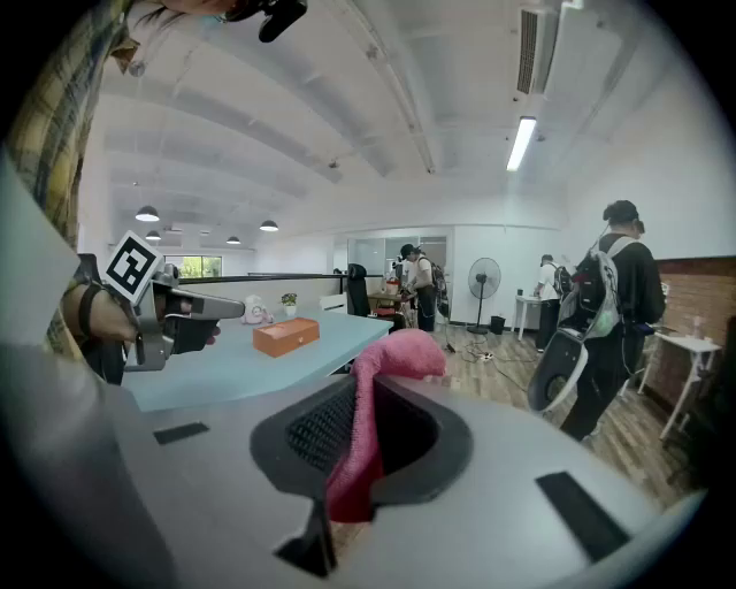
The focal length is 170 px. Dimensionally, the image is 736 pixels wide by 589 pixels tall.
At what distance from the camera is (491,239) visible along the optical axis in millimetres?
2950

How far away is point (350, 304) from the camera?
1802 millimetres

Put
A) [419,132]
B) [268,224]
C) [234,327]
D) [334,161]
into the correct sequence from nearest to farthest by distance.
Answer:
[234,327]
[419,132]
[334,161]
[268,224]

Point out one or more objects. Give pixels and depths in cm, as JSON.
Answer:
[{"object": "floppy red cloth", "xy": [397, 356], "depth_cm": 10.4}]

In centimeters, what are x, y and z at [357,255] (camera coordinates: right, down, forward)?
(-37.1, -111.4, 551.3)

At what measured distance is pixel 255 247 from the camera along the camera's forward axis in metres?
5.47

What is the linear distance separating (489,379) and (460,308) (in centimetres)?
200.5

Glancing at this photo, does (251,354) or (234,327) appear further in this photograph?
(234,327)

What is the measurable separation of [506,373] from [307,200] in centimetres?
620.7

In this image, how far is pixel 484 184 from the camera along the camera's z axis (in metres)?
2.85

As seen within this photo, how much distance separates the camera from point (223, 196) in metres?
3.57

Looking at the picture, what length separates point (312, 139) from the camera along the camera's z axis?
2.69 metres

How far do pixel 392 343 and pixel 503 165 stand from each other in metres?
4.28

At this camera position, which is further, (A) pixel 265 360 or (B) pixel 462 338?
(B) pixel 462 338

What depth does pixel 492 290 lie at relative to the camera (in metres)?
2.89

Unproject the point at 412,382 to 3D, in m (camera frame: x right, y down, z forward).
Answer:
(0.026, 0.054, 0.093)

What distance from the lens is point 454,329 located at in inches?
126.19

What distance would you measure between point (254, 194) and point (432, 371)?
581.3 centimetres
